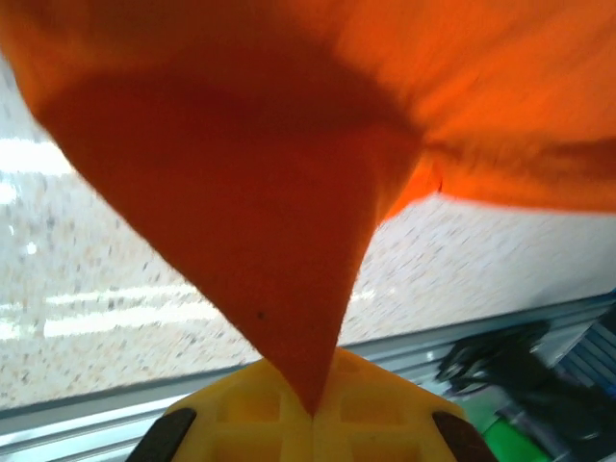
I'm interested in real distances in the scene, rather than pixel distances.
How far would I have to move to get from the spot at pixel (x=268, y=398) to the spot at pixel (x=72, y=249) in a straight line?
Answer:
12.8 cm.
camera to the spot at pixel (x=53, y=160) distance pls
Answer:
13.3 cm.
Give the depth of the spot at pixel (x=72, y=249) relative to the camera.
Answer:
15.6 cm.
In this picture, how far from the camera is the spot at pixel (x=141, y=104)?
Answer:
12.4 cm.
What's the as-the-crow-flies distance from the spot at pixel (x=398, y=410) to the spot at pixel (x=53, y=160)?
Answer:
13.9 cm.
